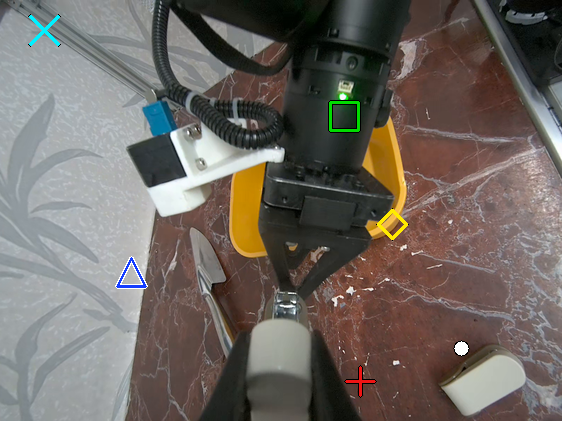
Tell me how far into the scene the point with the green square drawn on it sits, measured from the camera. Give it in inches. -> 4.7in
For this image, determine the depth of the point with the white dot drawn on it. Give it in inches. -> 9.2in
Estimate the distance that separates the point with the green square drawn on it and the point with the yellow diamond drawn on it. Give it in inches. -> 6.4in
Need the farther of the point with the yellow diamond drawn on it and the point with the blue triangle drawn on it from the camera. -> the point with the blue triangle drawn on it
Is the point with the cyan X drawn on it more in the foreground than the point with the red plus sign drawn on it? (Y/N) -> N
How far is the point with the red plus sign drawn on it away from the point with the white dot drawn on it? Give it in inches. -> 4.3in
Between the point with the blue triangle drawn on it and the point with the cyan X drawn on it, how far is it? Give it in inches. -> 21.8in
